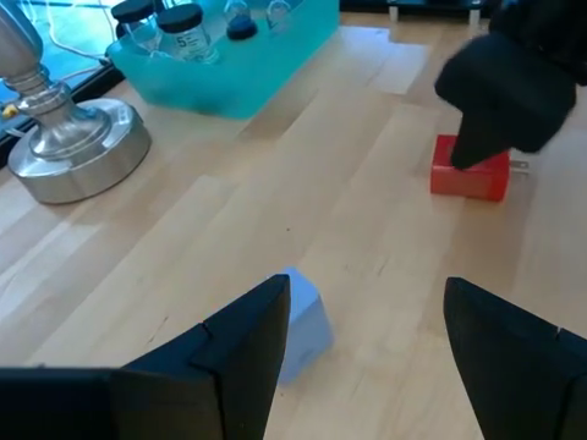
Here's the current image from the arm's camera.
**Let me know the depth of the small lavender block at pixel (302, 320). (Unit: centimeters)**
20.4

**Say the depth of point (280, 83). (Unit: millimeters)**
462

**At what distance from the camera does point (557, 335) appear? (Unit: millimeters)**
66

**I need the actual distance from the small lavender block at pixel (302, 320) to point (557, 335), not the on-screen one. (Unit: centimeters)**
14.8

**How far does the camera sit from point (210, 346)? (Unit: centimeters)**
6.7

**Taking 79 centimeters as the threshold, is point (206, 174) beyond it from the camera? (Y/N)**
N

